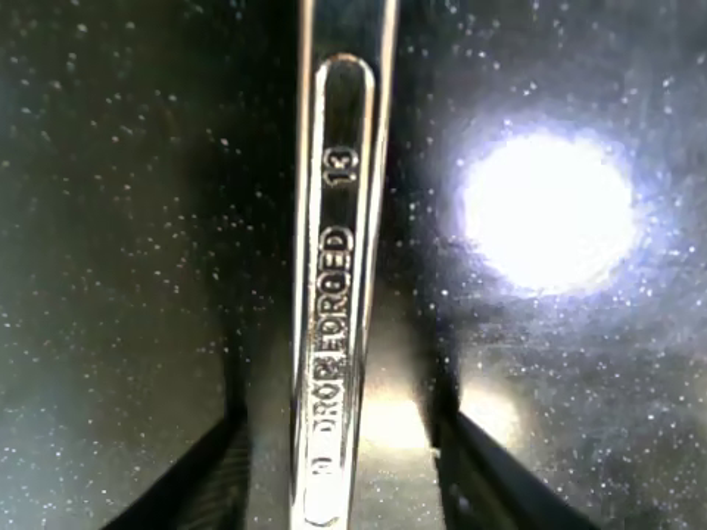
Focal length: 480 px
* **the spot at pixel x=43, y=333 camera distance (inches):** 3.2
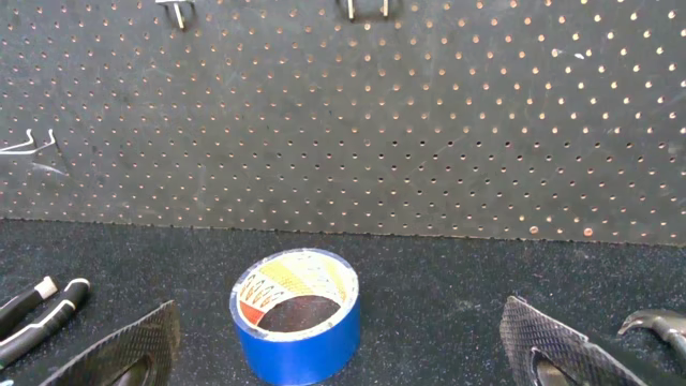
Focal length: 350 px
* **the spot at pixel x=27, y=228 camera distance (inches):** 16.8
